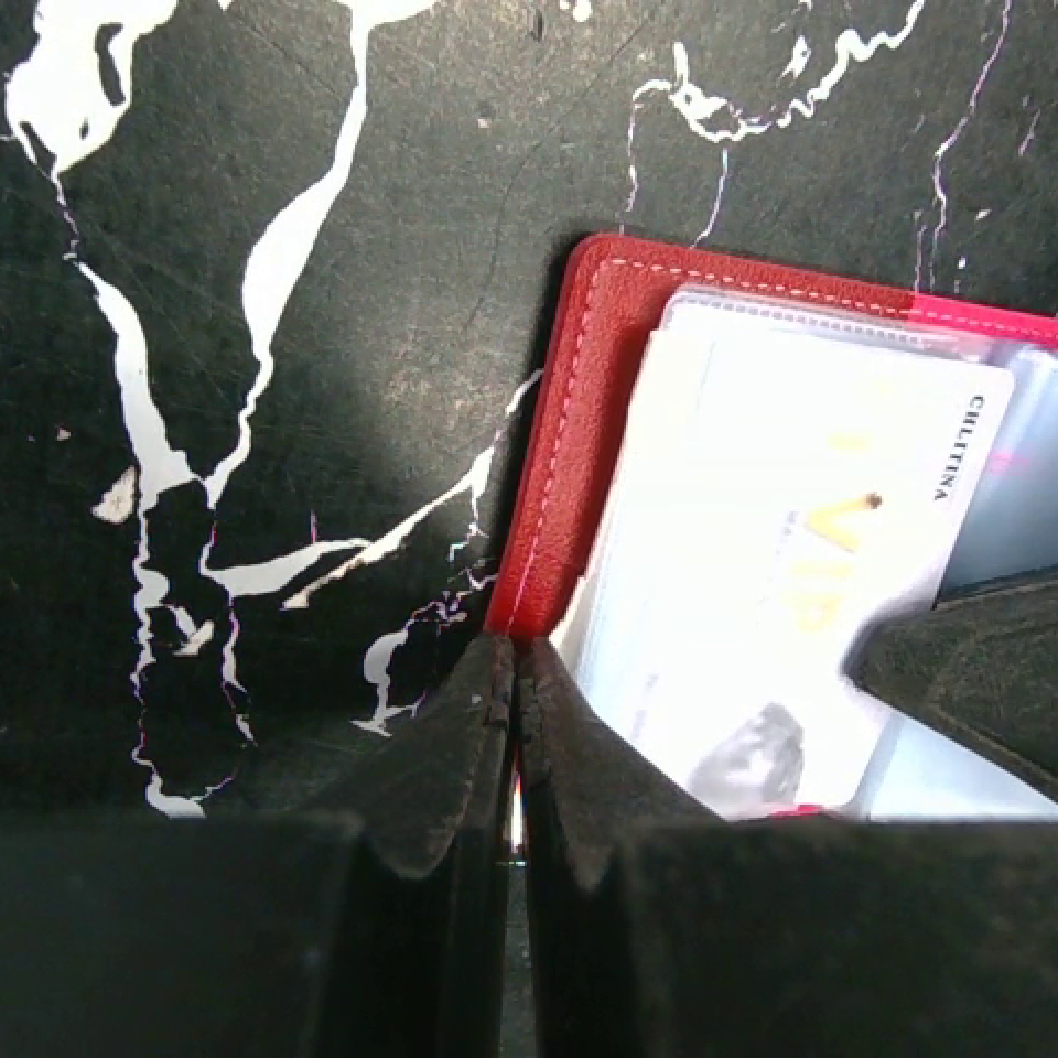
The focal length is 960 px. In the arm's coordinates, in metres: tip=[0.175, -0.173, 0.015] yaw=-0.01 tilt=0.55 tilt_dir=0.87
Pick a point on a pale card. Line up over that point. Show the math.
Pale card: at (779, 530)
Going straight down, the gripper lands at: (505, 642)
Gap right in the image ≈ 0.042 m
Gap up in the image ≈ 0.017 m
Image right, in the arm's axes = (cos(yaw), sin(yaw)) = (cos(-0.01), sin(-0.01)) = (1.000, -0.010)
Image up, in the arm's axes = (-sin(yaw), cos(yaw)) = (0.010, 1.000)
Move = gap right · image right + gap up · image up = 0.042 · (1.000, -0.010) + 0.017 · (0.010, 1.000) = (0.042, 0.017) m
Target = tip + move = (0.175, -0.173) + (0.042, 0.017) = (0.217, -0.156) m
Length of the move = √(0.042² + 0.017²) = 0.045 m
Lined up to begin with (within 0.02 m)? 0.045 ≥ 0.02, so no
